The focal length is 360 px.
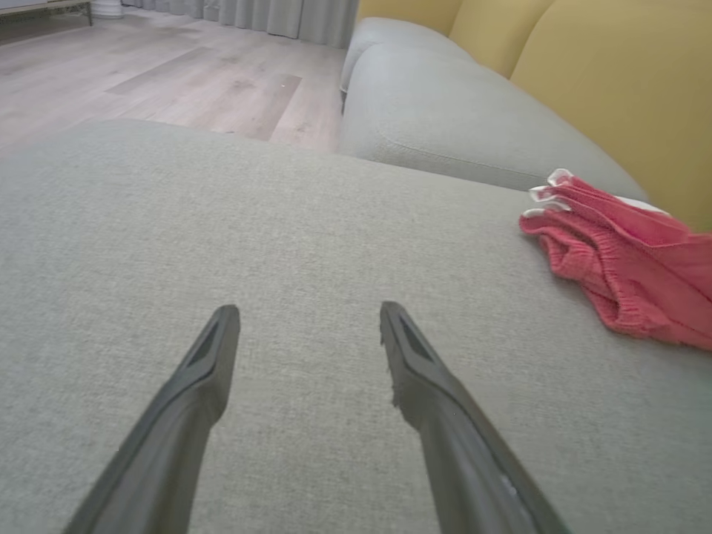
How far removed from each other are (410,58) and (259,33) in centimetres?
264.0

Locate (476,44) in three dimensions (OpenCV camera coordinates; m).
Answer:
(0.605, -1.127, 1.945)

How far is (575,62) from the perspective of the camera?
114.7 cm

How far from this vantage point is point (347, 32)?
10.863 feet

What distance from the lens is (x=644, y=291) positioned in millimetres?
271

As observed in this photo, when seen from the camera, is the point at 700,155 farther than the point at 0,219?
Yes

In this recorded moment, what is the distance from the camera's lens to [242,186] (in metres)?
0.32

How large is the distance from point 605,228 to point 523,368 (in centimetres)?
14.0

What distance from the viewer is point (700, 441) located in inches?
8.64

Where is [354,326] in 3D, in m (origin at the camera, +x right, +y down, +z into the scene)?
(-0.001, 0.036, 0.219)

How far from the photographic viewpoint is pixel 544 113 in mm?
971

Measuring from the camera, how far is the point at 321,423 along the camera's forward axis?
0.17 meters

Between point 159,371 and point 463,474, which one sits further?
point 159,371

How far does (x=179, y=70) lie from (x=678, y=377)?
7.447 ft

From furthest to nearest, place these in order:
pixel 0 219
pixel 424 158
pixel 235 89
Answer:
pixel 235 89 > pixel 424 158 > pixel 0 219

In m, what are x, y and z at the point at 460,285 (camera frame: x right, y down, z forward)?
(0.073, 0.013, 0.270)

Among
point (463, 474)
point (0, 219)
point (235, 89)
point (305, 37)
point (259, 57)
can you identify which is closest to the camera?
point (463, 474)

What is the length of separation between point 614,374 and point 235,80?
2.15m

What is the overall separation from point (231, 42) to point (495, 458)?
10.614 ft

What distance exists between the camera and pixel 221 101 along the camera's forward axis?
1600 mm

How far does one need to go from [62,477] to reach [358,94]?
1.08m

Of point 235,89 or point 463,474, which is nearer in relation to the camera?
point 463,474

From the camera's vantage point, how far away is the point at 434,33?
232.5cm
